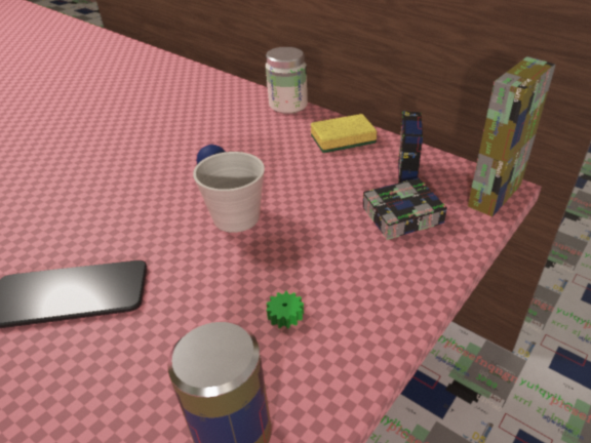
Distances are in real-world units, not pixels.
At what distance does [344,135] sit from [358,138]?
0.086ft

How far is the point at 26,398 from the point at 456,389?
1.064 m

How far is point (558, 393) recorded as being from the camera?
1253 mm

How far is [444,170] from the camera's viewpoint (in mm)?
764

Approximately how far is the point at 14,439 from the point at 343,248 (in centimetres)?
37.9

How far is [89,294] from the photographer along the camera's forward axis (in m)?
0.593

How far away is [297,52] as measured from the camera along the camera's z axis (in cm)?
88.3

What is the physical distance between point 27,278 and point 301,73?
517 mm

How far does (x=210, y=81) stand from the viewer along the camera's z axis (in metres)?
1.036

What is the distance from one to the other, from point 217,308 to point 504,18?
76.2cm

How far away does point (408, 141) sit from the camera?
68.5 cm

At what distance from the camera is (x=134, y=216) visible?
71.1 centimetres

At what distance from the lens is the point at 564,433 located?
3.842 feet

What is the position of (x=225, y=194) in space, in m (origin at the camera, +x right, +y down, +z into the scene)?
(-0.082, -0.033, 0.622)

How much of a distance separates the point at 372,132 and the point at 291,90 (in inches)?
6.70

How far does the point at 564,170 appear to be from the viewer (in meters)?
0.992

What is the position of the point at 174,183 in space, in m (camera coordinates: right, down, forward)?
(-0.173, -0.056, 0.769)

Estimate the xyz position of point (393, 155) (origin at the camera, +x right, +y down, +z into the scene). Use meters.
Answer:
(0.158, -0.107, 0.804)
